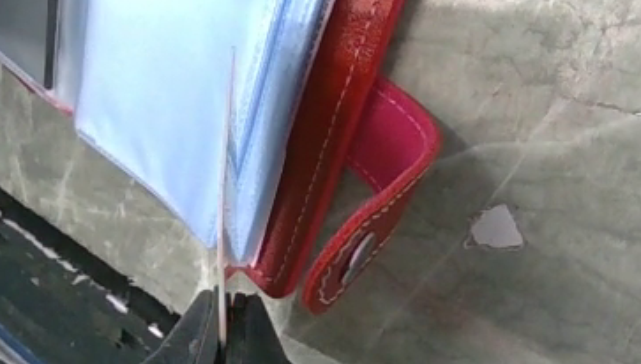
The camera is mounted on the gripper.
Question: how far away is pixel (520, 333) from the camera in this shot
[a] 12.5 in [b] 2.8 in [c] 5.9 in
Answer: c

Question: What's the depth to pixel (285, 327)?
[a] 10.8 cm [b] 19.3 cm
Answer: b

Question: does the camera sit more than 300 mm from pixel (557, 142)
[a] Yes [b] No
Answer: b

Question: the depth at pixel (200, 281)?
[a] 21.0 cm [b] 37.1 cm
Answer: a

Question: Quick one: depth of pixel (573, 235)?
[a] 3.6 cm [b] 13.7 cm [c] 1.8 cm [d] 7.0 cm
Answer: b

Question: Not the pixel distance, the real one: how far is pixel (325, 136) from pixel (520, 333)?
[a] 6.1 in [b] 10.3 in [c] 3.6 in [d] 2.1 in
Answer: d

